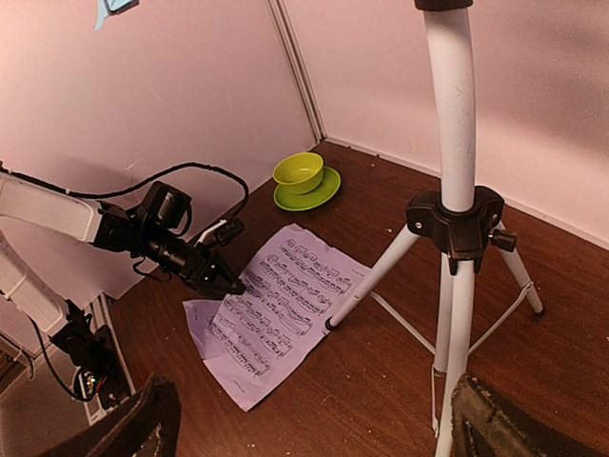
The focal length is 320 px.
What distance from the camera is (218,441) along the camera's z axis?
0.371 meters

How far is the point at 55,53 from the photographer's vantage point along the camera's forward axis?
0.420 meters

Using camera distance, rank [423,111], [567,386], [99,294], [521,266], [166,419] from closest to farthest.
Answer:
[166,419] → [521,266] → [567,386] → [423,111] → [99,294]

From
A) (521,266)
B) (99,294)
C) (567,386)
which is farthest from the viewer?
(99,294)

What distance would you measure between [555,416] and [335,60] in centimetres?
78.1

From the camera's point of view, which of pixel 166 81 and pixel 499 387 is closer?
pixel 499 387

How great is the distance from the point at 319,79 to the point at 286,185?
1.043 ft

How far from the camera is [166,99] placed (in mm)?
615

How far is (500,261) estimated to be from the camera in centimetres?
45.2

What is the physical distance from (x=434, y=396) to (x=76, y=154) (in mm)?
754

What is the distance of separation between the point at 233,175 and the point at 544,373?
0.757 m

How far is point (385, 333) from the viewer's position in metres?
0.431

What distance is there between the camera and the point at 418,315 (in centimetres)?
43.5

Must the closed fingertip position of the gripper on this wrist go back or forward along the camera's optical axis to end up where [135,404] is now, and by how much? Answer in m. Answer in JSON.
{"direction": "back", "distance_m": 0.021}

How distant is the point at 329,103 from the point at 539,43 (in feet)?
1.816

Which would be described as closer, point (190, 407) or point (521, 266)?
point (521, 266)

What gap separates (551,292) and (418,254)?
0.230 metres

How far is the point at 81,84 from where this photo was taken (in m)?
0.484

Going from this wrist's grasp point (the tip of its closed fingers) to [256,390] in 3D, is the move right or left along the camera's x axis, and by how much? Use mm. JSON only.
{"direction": "left", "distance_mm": 77}

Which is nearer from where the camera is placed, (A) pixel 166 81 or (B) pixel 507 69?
(B) pixel 507 69

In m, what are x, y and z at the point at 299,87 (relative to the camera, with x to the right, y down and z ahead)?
(-0.027, -0.373, 0.813)

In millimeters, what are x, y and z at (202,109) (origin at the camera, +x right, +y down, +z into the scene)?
(-245, -268, 678)

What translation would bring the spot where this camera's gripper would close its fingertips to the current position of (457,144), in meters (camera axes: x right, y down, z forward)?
(0.068, -0.093, 0.046)

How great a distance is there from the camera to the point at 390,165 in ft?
2.318

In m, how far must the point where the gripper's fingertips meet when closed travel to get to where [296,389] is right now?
0.358

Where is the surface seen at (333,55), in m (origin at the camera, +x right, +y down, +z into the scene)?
(0.055, -0.393, 0.673)

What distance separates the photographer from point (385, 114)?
677mm
